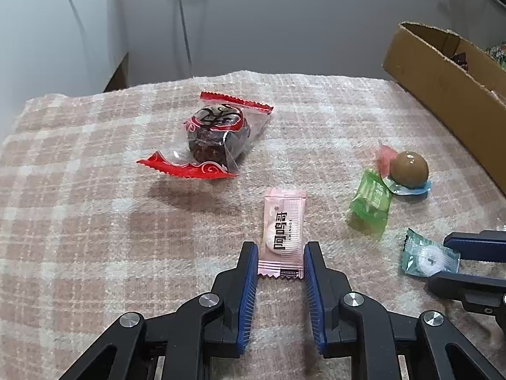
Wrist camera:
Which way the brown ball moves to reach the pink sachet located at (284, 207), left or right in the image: left.
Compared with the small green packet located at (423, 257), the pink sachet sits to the left in the photo.
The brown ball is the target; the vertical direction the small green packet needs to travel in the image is up.
